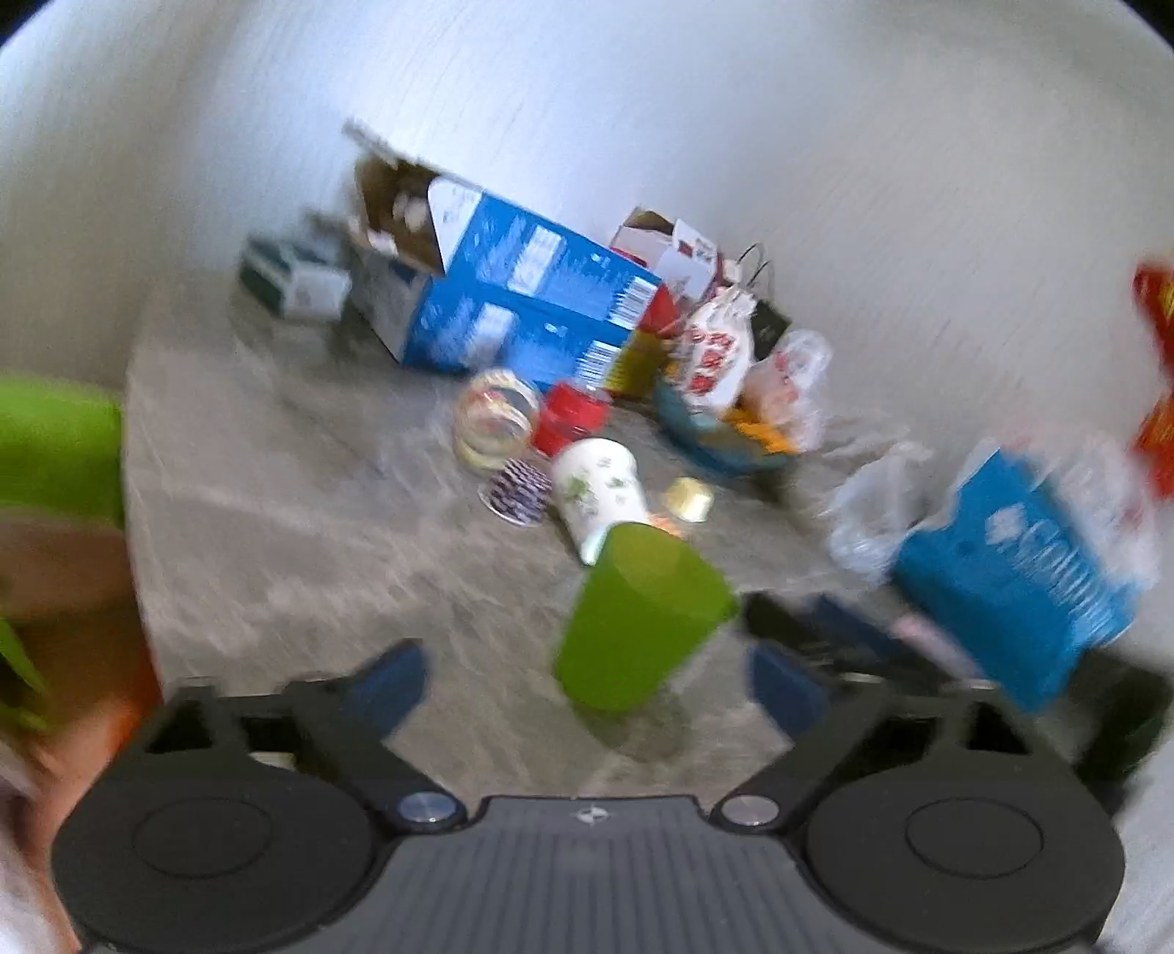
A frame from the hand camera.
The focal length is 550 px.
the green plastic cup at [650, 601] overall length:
0.10 m
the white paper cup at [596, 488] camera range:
0.38 m
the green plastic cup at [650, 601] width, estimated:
0.06 m
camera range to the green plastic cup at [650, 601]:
0.23 m
